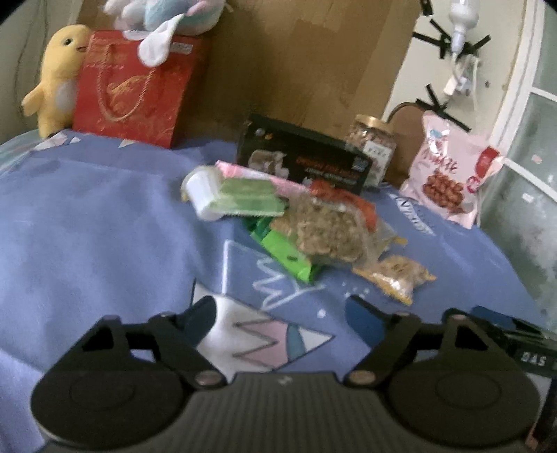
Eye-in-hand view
- What distance separates point (186,72) from the camera in cm?
- 31.7 cm
- What's the z-distance of point (471,122) from the camera in cm?
- 55.4 cm
- Which one is more distant from the lens: point (460,200) or point (233,50)?
- point (460,200)
- How far into the scene is point (157,111), counting from the camera in cm?
- 34.1 cm
- quick q: point (445,60) farther from cam than point (106,57)? (Y/N)
- Y
- I'm wondering how far point (106,57) is from point (460,200). Give it in cm.
- 77.7 cm
